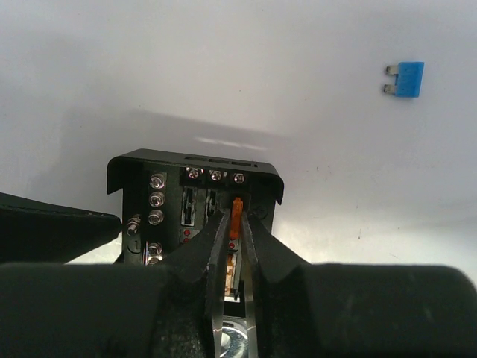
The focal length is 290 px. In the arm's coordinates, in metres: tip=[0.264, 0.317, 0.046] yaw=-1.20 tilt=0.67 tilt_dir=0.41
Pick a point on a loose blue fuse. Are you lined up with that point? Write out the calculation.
Loose blue fuse: pixel (406, 79)
Spot straight below the gripper: (229, 214)
Error right in the image ~ 0.096 m
Error up in the image ~ 0.070 m
Image right, in the arm's axes = (cos(yaw), sin(yaw)) = (cos(-1.20), sin(-1.20)) = (0.362, -0.932)
Image up, in the arm's axes = (-sin(yaw), cos(yaw)) = (0.932, 0.362)
Move = error right * image right + error up * image up = 0.096 * (0.362, -0.932) + 0.070 * (0.932, 0.362) = (0.100, -0.064) m
Target = tip + move = (0.264, 0.317) + (0.100, -0.064) = (0.364, 0.253) m
Length of the move = sqrt(0.100**2 + (-0.064)**2) = 0.119 m
Lined up (within 0.02 m)? 0.119 >= 0.02, so no
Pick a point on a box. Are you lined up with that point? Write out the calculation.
Box: pixel (162, 195)
Spot straight below the gripper: (229, 214)
Error right in the image ~ -0.035 m
Error up in the image ~ 0.009 m
Image right, in the arm's axes = (cos(yaw), sin(yaw)) = (cos(-1.20), sin(-1.20)) = (0.362, -0.932)
Image up, in the arm's axes = (-sin(yaw), cos(yaw)) = (0.932, 0.362)
Move = error right * image right + error up * image up = -0.035 * (0.362, -0.932) + 0.009 * (0.932, 0.362) = (-0.004, 0.036) m
Target = tip + move = (0.264, 0.317) + (-0.004, 0.036) = (0.260, 0.353) m
Length of the move = sqrt((-0.004)**2 + 0.036**2) = 0.036 m
Lined up (within 0.02 m)? 0.036 >= 0.02, so no
